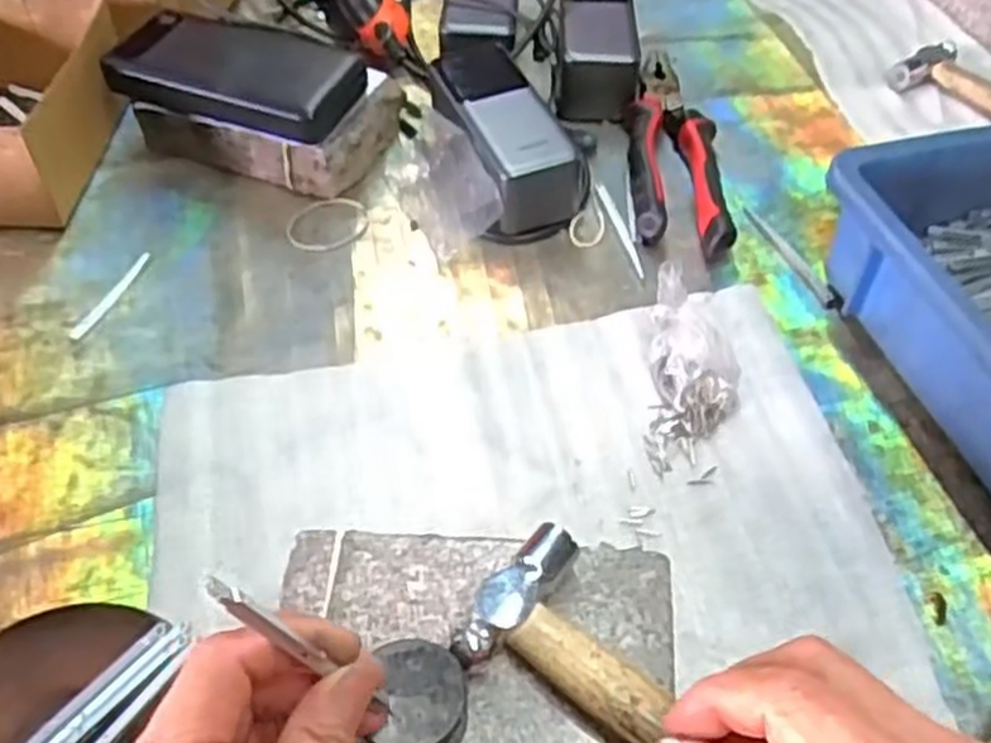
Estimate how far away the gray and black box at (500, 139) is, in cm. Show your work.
Edge pixels: (463, 45), (558, 226)
Actual size across the view ≈ 13.2 cm
Size in the image = √((558 - 463)² + (226 - 45)²) = 204 px
Focal length ≈ 910 px
Distance from the camera = focal length × actual size / size in the image = 910 × 13.2 / 204 = 58.9 cm
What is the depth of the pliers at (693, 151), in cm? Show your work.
Edge pixels: (665, 53), (706, 263)
Actual size across the view ≈ 14.4 cm
Size in the image = √((706 - 665)² + (263 - 53)²) = 214 px
Distance from the camera = focal length × actual size / size in the image = 910 × 14.4 / 214 = 61.2 cm
